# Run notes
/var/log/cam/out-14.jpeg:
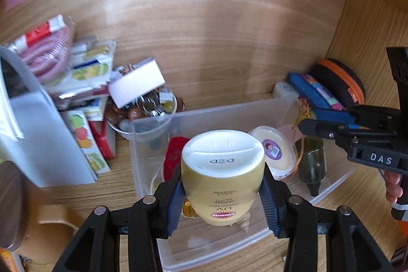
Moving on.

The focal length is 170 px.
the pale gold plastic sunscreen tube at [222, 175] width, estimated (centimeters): 5
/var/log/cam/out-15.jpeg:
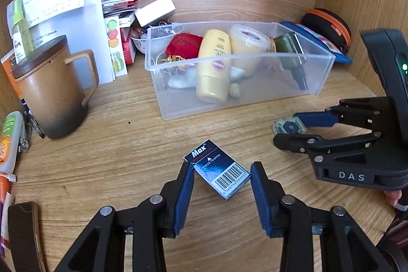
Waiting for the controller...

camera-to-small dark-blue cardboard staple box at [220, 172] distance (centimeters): 12
